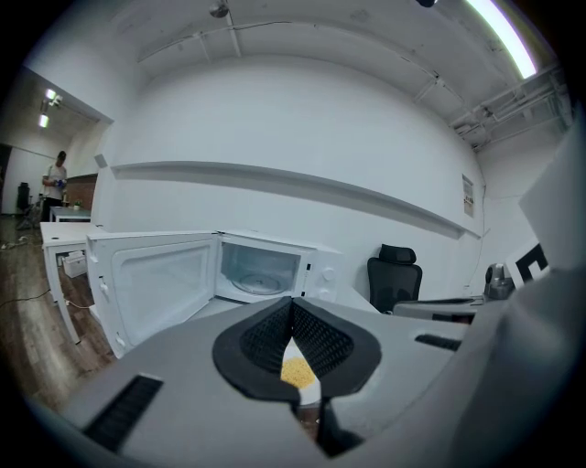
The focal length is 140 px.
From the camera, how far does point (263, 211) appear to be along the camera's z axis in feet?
3.756

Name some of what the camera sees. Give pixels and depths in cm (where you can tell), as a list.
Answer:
- microwave (266,270): 72.8 cm
- food (298,371)

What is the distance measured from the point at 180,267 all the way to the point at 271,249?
27.1 cm

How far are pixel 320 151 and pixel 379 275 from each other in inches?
44.57

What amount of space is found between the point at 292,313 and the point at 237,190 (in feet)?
3.975

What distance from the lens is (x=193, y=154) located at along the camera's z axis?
37.78 inches

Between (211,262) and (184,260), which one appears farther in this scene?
(211,262)

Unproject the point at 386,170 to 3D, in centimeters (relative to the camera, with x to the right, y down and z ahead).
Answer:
(83.9, -55.3, 102.9)

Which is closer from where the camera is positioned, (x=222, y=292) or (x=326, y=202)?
(x=222, y=292)

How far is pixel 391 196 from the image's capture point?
3.407 ft

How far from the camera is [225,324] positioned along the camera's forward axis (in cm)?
6.5

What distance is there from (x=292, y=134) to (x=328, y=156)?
1.117ft

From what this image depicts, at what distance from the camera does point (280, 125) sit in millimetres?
974

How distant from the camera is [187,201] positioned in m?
1.111

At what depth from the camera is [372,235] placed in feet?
3.902

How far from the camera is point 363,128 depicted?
1.006 metres

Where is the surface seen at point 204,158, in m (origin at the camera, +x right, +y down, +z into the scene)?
(-0.733, -0.621, 0.965)

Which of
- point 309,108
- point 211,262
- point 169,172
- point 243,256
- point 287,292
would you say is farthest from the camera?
point 169,172
